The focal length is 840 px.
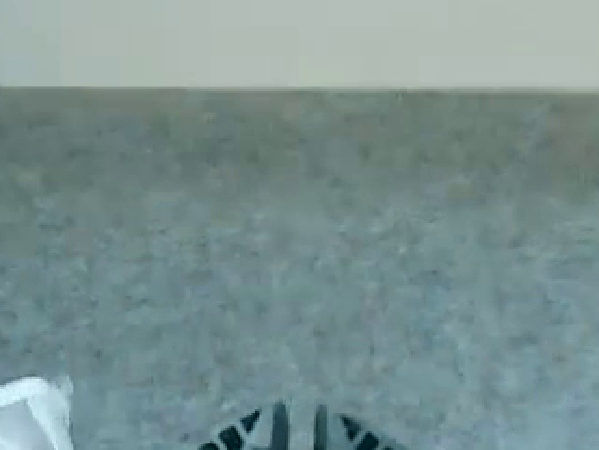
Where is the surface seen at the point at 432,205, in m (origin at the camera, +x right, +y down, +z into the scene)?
(0.064, -0.010, 0.404)

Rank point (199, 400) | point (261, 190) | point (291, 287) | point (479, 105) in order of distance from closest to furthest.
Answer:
point (199, 400)
point (291, 287)
point (261, 190)
point (479, 105)

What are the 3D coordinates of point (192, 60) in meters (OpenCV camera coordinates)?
(-0.061, -0.094, 0.492)

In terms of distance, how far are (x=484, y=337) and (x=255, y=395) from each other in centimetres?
9.5

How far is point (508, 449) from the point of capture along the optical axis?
0.28 meters

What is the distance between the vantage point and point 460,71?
0.50 m

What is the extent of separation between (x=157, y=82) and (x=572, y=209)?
24.7 centimetres

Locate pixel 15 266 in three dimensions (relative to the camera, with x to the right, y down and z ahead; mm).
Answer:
(-120, 18, 365)

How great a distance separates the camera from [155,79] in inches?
19.57

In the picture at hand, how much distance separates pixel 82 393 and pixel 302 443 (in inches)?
3.26

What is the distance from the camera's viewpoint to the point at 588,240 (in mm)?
380

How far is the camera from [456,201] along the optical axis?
406 millimetres

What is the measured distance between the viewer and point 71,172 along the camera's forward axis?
1.389 feet

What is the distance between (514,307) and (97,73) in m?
0.28

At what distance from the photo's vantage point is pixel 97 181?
41.7 centimetres

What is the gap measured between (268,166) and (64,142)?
0.11 metres

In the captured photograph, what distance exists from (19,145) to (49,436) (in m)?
0.20

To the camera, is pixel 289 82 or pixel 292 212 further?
pixel 289 82

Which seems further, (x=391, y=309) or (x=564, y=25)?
(x=564, y=25)

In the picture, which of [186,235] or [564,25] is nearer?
[186,235]

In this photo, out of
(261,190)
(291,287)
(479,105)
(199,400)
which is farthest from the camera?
(479,105)

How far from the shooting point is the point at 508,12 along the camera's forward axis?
48.0cm

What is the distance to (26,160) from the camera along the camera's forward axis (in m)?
0.43
